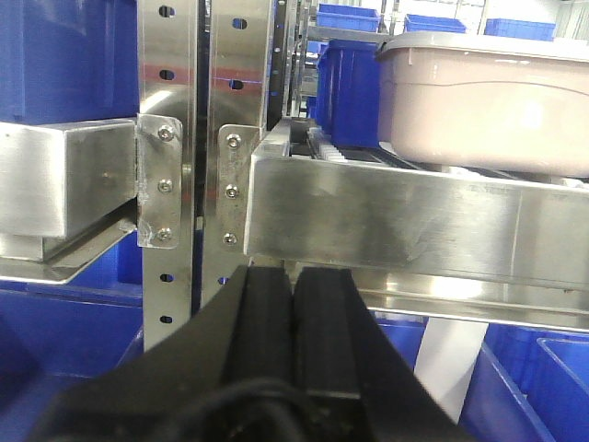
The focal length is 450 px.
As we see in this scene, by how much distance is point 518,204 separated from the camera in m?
0.291

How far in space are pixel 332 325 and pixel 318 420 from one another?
0.074ft

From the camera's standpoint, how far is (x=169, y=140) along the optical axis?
40.3 cm

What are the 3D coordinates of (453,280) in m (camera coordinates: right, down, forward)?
(0.118, 0.055, 0.318)

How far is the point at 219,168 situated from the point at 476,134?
1.052 ft

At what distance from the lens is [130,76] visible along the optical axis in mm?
583

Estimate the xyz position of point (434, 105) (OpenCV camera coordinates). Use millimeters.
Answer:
(177, -112, 535)

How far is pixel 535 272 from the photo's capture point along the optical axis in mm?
301

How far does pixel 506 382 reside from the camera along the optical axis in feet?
2.719

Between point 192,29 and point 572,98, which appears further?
point 572,98

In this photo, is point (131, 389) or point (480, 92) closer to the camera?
point (131, 389)

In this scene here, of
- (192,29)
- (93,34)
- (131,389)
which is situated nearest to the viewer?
(131,389)

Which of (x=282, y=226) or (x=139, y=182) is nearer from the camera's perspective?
(x=282, y=226)

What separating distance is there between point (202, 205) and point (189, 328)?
35.1cm

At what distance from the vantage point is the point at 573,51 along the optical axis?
50.8cm

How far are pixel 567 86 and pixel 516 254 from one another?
335 mm

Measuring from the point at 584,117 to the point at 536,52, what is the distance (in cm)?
10.4

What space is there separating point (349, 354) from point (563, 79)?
56.7 cm

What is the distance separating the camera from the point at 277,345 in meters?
0.083

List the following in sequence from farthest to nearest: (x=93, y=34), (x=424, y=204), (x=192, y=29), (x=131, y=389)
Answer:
1. (x=93, y=34)
2. (x=192, y=29)
3. (x=424, y=204)
4. (x=131, y=389)

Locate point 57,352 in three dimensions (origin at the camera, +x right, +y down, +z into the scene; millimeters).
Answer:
(-430, 288, 872)

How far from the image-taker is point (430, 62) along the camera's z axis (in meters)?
0.521

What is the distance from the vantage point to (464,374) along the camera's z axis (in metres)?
0.903
